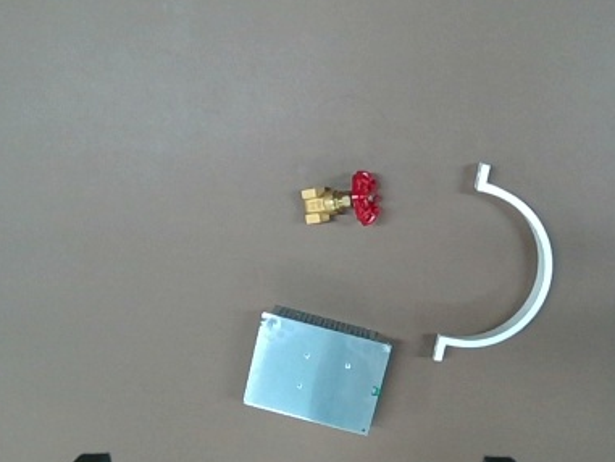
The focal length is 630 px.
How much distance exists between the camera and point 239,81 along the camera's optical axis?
625 mm

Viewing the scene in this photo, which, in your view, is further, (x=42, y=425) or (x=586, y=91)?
(x=42, y=425)

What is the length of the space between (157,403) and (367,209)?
1.032 feet

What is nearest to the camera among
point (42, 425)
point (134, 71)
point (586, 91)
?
point (586, 91)

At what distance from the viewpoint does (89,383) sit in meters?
0.684

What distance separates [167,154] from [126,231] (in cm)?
9.2

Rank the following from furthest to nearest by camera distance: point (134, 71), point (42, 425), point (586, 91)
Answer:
point (42, 425), point (134, 71), point (586, 91)

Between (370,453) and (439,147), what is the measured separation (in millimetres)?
327

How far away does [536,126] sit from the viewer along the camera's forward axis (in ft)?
1.953

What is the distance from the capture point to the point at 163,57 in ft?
2.070

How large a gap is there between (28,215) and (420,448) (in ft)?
1.574

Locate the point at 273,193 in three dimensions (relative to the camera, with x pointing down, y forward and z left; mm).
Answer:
(-38, 634, 33)

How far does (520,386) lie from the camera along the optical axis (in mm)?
627

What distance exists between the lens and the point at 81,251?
0.666m

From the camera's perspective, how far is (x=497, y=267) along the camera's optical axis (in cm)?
61.6

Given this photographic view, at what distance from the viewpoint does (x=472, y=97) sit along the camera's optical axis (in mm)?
599

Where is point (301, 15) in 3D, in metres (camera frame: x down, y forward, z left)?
(-0.207, 0.610, 0.006)

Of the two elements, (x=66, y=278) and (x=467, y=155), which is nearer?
(x=467, y=155)

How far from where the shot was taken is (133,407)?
68.1 cm

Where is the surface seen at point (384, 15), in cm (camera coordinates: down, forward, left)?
(-20.5, 60.0, -7.4)

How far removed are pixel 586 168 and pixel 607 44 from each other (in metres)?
0.117

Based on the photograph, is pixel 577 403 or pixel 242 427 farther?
pixel 242 427

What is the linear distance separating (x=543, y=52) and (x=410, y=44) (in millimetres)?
125
